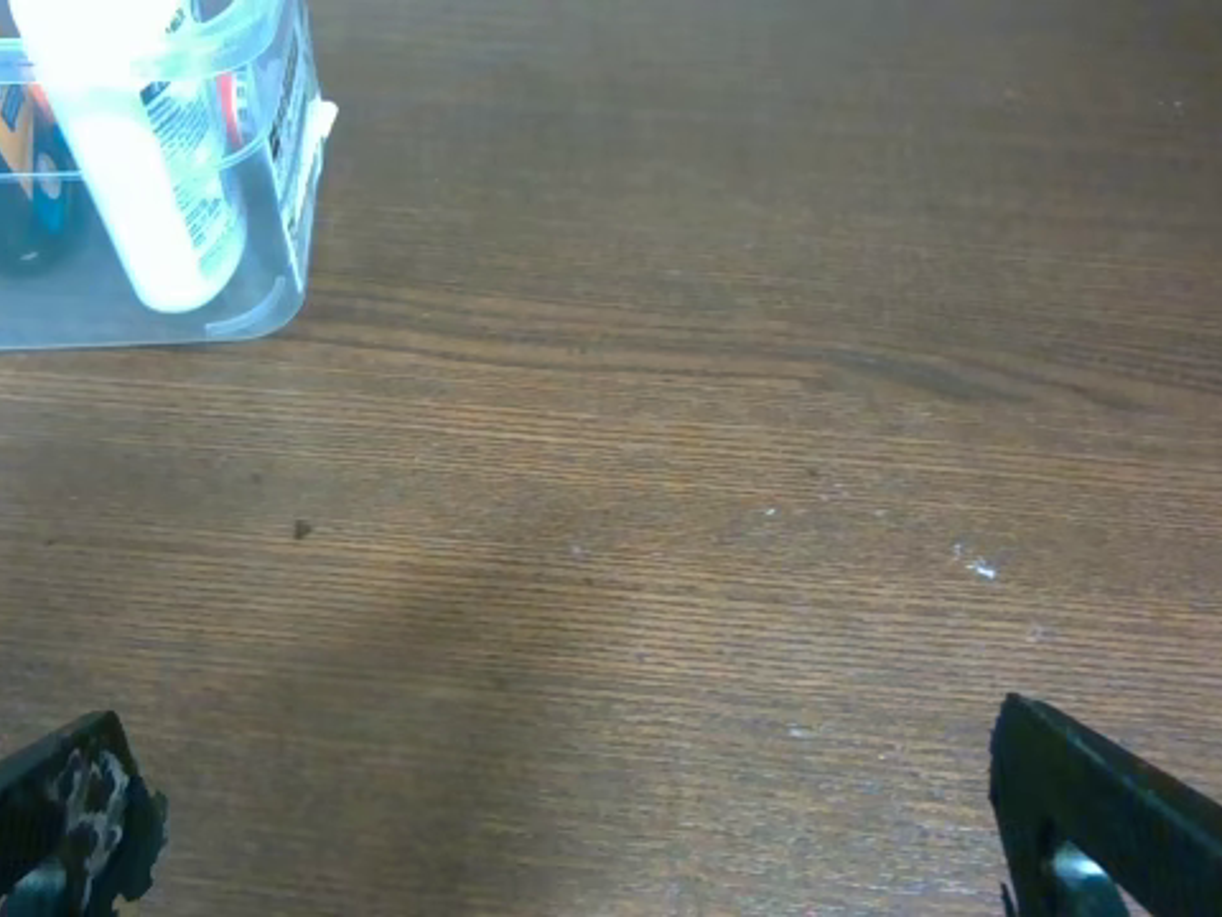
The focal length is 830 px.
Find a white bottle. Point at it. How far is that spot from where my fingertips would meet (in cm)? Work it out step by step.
Where the fingertips would meet: at (528, 759), depth ≈ 9.5 cm
White bottle: at (143, 128), depth ≈ 18.6 cm
Forward = object depth - fingertip depth = 18.6 - 9.5 = 9.1 cm
Right of the fingertips ≈ -8.7 cm
Down from the fingertips ≈ -10.9 cm
Total distance = √(forward² + right² + down²) = √(9.1² + (-8.7)² + (-10.9)²) = 16.7 cm
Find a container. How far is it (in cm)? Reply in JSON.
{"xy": [3, 192], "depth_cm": 19.9}
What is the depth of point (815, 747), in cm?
19.2
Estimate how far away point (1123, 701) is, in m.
0.20
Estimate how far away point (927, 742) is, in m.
0.19
